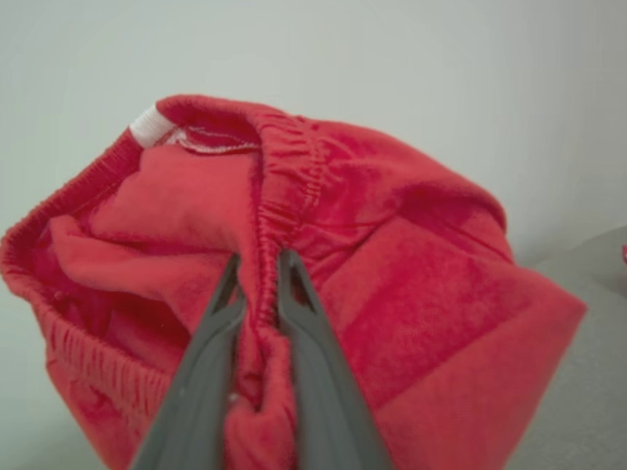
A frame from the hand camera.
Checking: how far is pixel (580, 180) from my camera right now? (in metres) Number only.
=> 0.639
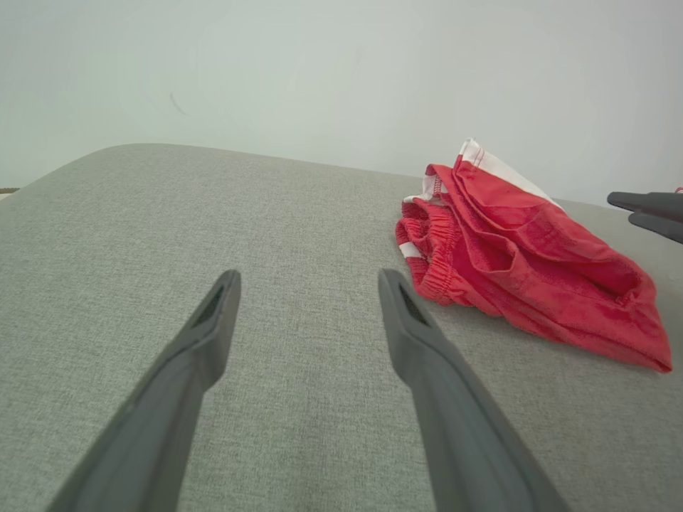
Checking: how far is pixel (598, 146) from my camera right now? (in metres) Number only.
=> 0.611
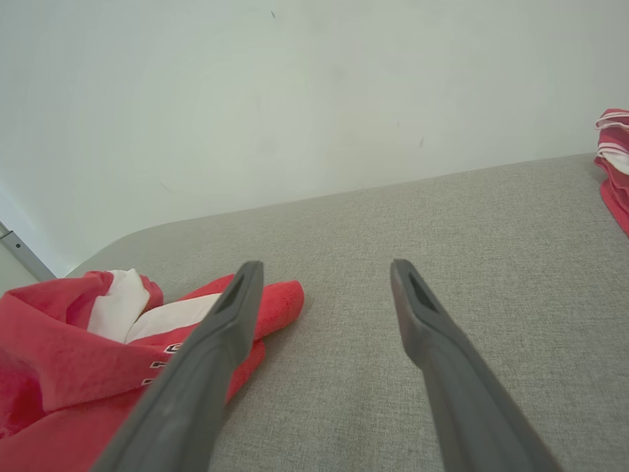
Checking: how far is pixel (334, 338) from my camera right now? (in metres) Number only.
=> 0.206
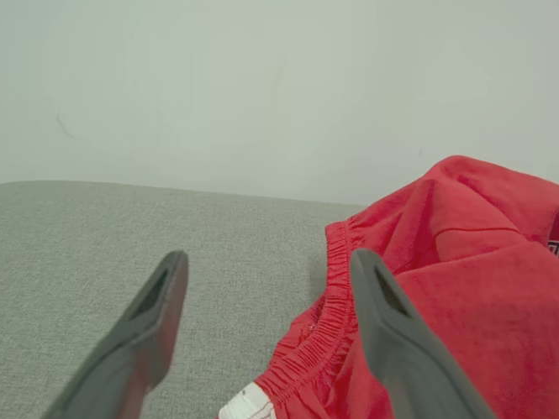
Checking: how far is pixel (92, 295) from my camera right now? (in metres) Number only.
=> 0.266
